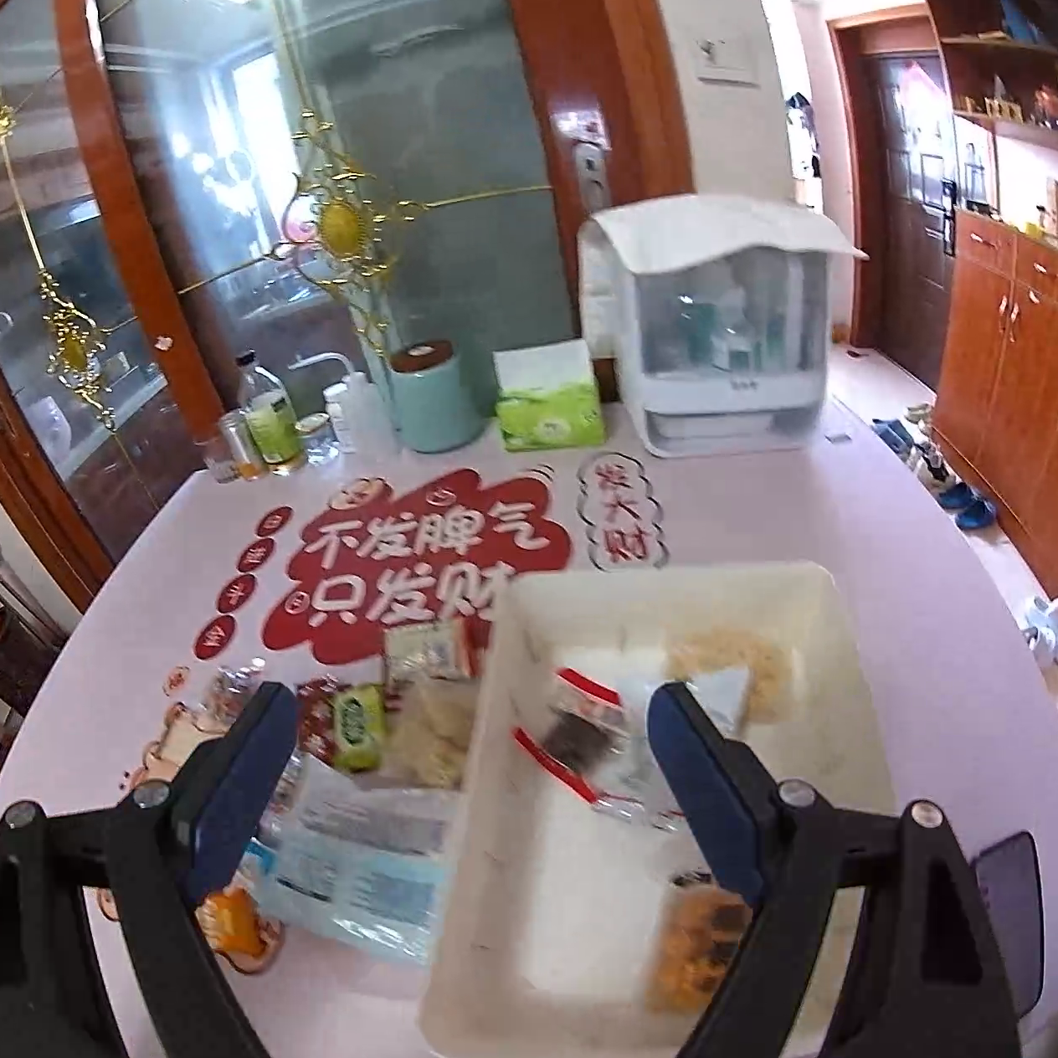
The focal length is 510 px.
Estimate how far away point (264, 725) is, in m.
0.096
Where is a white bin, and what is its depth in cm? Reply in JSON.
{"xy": [556, 891], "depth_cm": 26.4}
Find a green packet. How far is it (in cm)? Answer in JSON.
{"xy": [565, 415], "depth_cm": 60.4}
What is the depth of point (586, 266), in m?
0.543
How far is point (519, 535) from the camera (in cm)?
52.8
